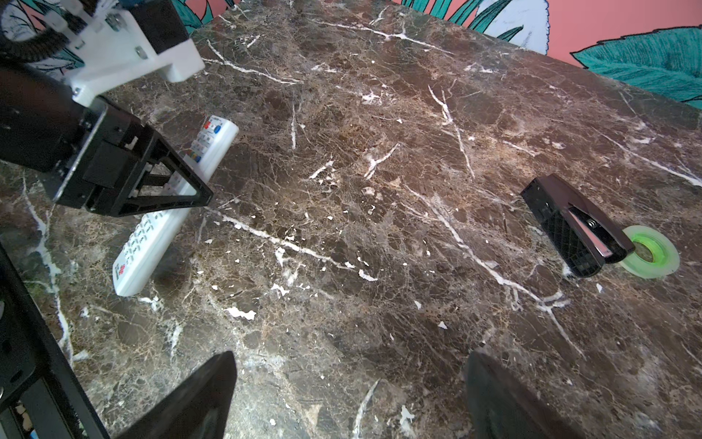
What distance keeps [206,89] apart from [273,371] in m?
0.422

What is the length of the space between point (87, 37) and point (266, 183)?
18.6 cm

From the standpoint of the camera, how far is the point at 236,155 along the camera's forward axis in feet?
1.138

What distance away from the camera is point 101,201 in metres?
0.167

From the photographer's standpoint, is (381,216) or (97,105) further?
(381,216)

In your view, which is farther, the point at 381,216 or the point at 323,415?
the point at 381,216

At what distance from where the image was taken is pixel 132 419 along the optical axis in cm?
22.1

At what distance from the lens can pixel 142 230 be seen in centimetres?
24.2

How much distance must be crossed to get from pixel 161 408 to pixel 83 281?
331 mm

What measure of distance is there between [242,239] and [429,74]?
1.216 feet

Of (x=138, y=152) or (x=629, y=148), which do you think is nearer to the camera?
(x=138, y=152)

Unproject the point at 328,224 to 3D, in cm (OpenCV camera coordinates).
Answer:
(-2.3, -0.3, 29.4)

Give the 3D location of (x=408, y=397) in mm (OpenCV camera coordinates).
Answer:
(54, 141, 218)

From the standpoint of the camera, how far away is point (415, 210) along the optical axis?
0.970ft

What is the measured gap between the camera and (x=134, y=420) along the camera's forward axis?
221 millimetres

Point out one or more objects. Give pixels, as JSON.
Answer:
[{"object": "green tape roll", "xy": [656, 256]}]

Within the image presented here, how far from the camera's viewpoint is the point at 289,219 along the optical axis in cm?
29.9

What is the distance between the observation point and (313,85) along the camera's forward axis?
1.318 feet
